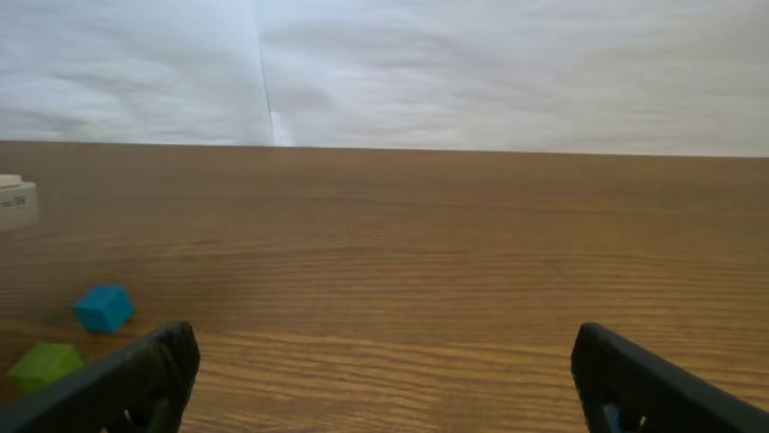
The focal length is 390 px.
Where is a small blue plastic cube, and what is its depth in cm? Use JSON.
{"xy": [105, 307], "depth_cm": 31.2}
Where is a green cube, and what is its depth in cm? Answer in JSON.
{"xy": [52, 360], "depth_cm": 26.4}
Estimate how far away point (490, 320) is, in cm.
33.2
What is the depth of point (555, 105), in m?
0.577
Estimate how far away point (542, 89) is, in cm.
56.7
